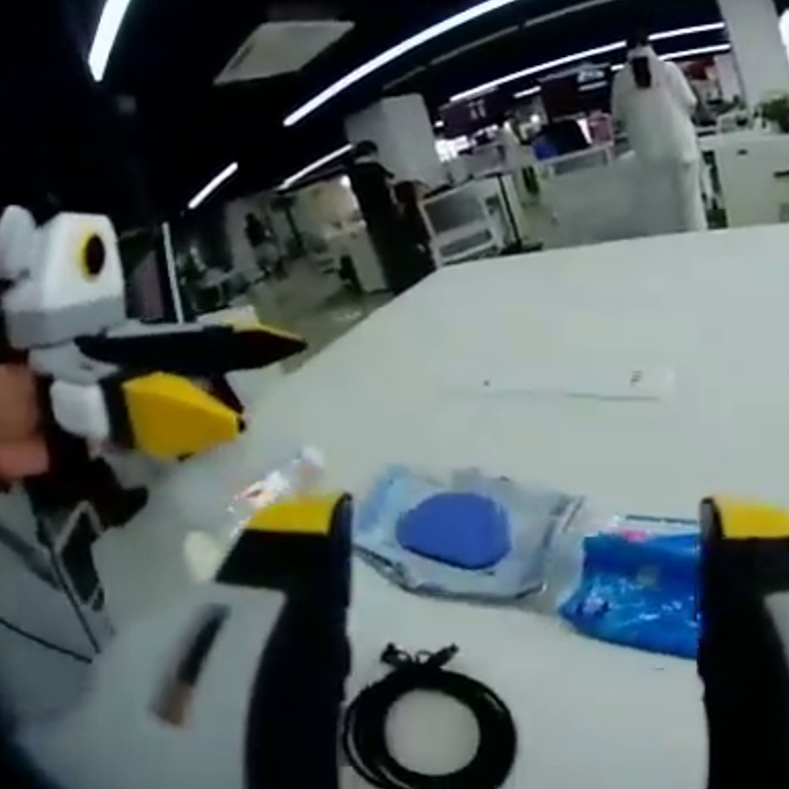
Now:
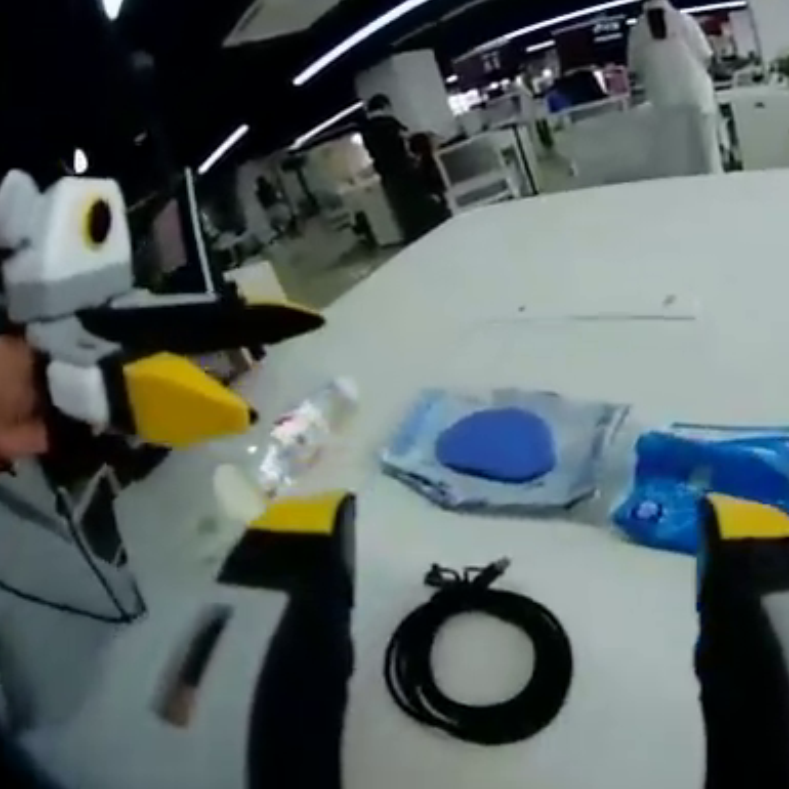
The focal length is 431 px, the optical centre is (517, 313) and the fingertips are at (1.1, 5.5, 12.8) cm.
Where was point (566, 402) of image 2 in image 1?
[521, 491]
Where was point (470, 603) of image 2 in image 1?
[423, 682]
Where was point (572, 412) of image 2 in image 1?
[528, 500]
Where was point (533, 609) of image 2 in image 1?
[480, 691]
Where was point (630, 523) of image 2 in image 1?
[576, 618]
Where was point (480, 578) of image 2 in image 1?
[432, 661]
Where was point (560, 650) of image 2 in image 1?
[505, 729]
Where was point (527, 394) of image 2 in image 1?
[485, 478]
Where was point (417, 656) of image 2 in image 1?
[372, 729]
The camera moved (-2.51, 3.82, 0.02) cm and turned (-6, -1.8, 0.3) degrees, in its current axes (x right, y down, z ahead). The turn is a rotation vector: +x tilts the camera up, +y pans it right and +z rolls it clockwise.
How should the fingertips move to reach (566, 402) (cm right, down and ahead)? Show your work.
In image 1: (521, 491)
Lens distortion: too large to triangulate
Depth by eye ≈ 36.8 cm
Right of the camera ≈ 4.3 cm
Down from the camera ≈ 7.8 cm
Offset = (right, down, depth) − fingertips = (4.3, 7.8, 36.8) − (1.1, 5.5, 12.8) = (3.2, 2.3, 24.0) cm
Is that point where the fingertips would close? no
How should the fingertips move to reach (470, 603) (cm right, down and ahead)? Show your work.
In image 1: (423, 682)
Lens distortion: too large to triangulate
Depth by eye ≈ 22.4 cm
Right of the camera ≈ -3.0 cm
Down from the camera ≈ 18.2 cm
Offset = (right, down, depth) − fingertips = (-3.0, 18.2, 22.4) − (1.1, 5.5, 12.8) = (-4.1, 12.7, 9.6) cm
Is that point where the fingertips would close? no
